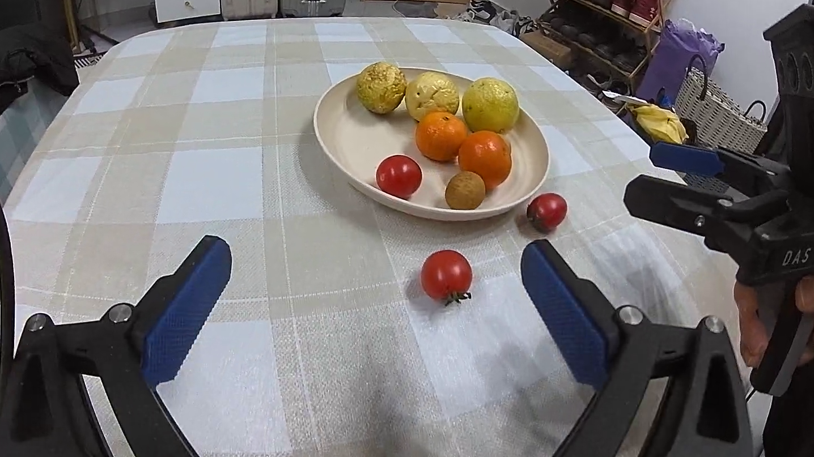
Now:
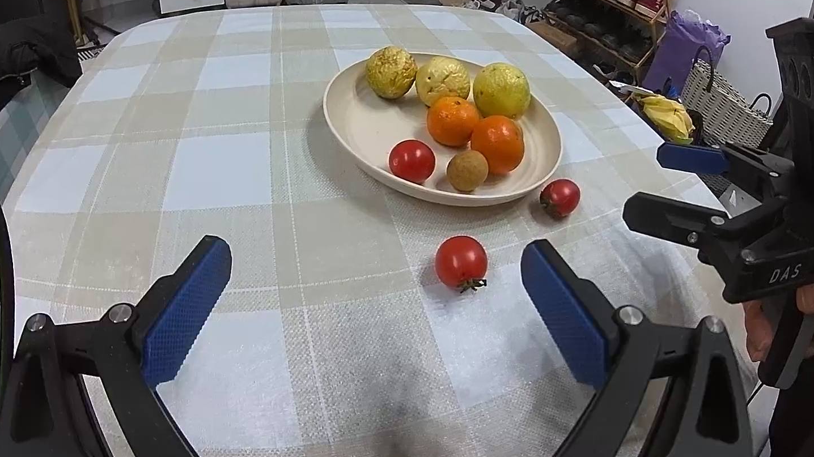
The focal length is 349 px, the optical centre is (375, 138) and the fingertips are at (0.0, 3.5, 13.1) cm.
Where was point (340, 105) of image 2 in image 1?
[331, 119]
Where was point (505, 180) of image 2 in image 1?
[492, 195]
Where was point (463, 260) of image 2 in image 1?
[448, 274]
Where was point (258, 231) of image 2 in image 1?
[249, 244]
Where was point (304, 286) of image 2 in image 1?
[293, 298]
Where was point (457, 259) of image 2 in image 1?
[442, 273]
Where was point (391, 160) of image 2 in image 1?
[379, 175]
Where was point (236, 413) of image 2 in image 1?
[228, 418]
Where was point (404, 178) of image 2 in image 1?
[391, 193]
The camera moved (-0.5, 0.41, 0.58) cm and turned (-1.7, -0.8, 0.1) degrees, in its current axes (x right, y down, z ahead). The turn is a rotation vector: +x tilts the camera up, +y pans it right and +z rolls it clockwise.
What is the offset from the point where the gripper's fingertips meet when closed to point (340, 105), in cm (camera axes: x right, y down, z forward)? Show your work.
In image 1: (331, 119)
Lens distortion: small
Corrected for the turn = (331, 119) rotated by (1.7, 0.8, -0.1) degrees = (336, 109)
Disparity in x = 336 - 340 = -4 px, too small to triangulate
Estimated depth ≈ 30.3 cm
Right of the camera = (x - centre x) · depth / focal length = (340 - 375) · 30.3 / 349 = -3.0 cm
Down from the camera = (y - centre y) · depth / focal length = (105 - 138) · 30.3 / 349 = -2.9 cm
Offset = (right, down, depth) - fingertips = (-3.0, -2.9, 30.3) - (0.0, 3.5, 13.1) = (-3.0, -6.4, 17.2) cm
If I closed now, would that point be between the fingertips? no
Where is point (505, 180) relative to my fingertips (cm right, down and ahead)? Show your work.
In image 1: (492, 195)
Lens distortion: small
Corrected for the turn = (492, 195) rotated by (1.7, 0.8, -0.1) degrees = (497, 184)
Disparity in x = 497 - 505 = -8 px, too small to triangulate
Estimated depth ≈ 25.9 cm
Right of the camera ≈ 10.2 cm
Down from the camera ≈ 3.4 cm
Offset = (right, down, depth) - fingertips = (10.2, 3.4, 25.9) - (0.0, 3.5, 13.1) = (10.2, -0.1, 12.8) cm
If I closed now, would that point be between the fingertips? no
